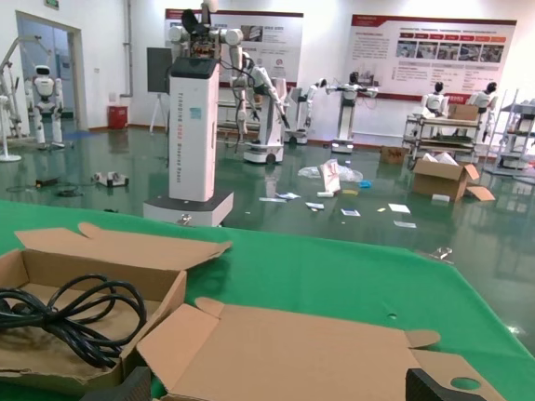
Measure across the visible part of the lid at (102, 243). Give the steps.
Real size: about 30.9 cm
Edge pixels: (17, 232), (213, 258)
Size in the image = sqrt((213 - 17)^2 + (258 - 232)^2) = 198 px
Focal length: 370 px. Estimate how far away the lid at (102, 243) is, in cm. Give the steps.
Depth = focal length * real size / size in the image = 370 * 30.9 / 198 = 57.7 cm
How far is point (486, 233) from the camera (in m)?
3.30
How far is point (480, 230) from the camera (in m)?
3.37
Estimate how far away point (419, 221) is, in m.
3.48
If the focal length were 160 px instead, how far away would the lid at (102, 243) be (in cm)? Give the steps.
Depth = focal length * real size / size in the image = 160 * 30.9 / 198 = 25.0 cm
